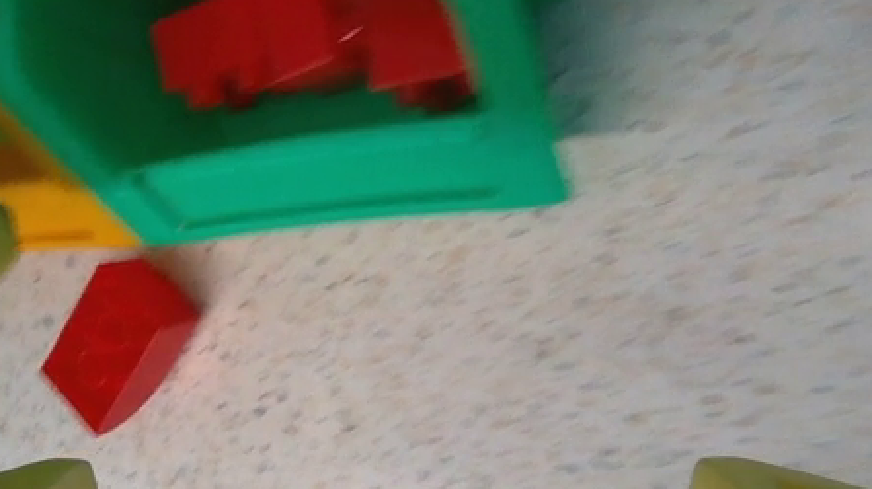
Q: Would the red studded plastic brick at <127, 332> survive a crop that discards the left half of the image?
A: no
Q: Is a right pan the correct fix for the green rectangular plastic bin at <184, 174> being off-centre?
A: no
